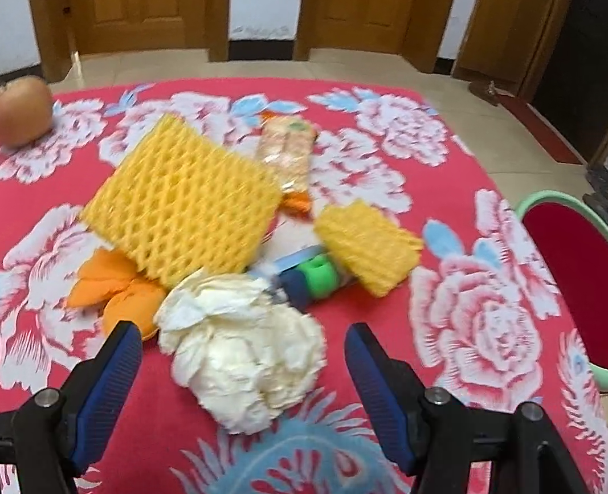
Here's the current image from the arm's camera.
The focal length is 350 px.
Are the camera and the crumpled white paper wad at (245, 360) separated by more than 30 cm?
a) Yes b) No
b

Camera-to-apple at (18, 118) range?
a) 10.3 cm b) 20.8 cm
b

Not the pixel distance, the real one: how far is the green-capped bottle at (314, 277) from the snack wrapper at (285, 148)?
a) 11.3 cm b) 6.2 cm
a

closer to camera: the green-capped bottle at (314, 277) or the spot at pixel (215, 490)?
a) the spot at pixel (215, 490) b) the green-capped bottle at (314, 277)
a

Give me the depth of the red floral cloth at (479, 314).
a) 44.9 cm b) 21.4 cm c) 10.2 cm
b

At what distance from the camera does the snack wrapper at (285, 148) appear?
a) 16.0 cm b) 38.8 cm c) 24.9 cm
c

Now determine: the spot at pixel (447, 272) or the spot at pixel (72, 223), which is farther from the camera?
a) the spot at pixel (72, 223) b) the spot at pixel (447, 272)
b

